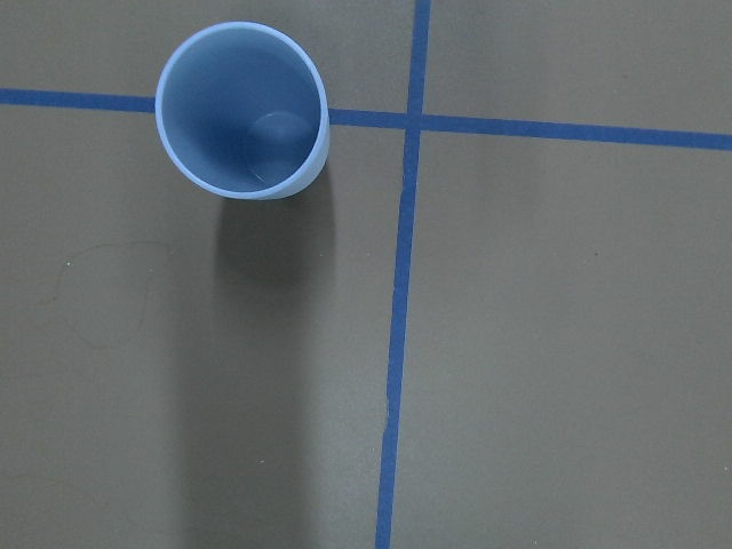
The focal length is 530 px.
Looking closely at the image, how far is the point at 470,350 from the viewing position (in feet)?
1.16

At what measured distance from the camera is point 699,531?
1.184ft

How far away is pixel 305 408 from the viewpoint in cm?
35.9

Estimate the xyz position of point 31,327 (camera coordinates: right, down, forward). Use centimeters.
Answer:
(-22.7, 3.7, 35.7)

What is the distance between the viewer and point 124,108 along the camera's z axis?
0.35 meters

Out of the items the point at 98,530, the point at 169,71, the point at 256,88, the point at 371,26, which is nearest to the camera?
the point at 169,71

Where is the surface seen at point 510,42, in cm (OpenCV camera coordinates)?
(9.3, -14.8, 34.0)

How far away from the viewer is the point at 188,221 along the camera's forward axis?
351 millimetres

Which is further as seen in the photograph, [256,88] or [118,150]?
[118,150]

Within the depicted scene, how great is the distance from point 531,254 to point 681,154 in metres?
0.12

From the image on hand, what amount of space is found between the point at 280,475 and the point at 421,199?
0.21 metres

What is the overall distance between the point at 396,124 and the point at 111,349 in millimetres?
244

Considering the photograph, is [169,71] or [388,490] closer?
[169,71]

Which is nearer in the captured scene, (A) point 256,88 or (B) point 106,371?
(A) point 256,88

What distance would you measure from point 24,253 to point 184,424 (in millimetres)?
158

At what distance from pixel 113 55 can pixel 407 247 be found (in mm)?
230

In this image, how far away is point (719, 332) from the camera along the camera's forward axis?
35.2cm

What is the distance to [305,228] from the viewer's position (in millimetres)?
351

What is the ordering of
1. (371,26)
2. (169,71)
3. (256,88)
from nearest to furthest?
(169,71)
(256,88)
(371,26)

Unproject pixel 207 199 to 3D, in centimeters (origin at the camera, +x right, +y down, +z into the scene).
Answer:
(-10.5, -4.8, 35.0)

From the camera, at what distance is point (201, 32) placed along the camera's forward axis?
24.3 cm

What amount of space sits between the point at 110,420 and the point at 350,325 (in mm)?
177

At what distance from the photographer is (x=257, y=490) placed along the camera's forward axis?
363 mm
